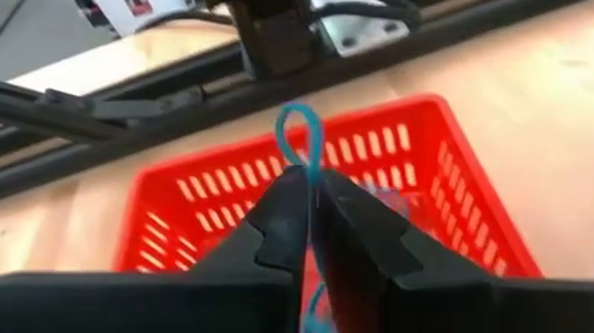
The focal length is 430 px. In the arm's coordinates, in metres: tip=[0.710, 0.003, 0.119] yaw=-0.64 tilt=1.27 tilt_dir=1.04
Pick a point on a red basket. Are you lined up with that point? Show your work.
Red basket: at (245, 167)
Going straight down, the gripper lands: below the image
Gap right in the image ≈ -0.049 m
Gap up in the image ≈ 0.078 m
Image right, in the arm's axes = (cos(yaw), sin(yaw)) = (cos(-0.64), sin(-0.64)) = (0.802, -0.597)
Image up, in the arm's axes = (-sin(yaw), cos(yaw)) = (0.597, 0.802)
Move = gap right × image right + gap up × image up = -0.049 × (0.802, -0.597) + 0.078 × (0.597, 0.802) = (0.007, 0.092) m
New position = tip + move = (0.710, 0.003) + (0.007, 0.092) = (0.717, 0.095) m
Distance to move = √(0.007² + 0.092²) = 0.092 m
Lined up (within 0.02 m)? 0.092 ≥ 0.02, so no
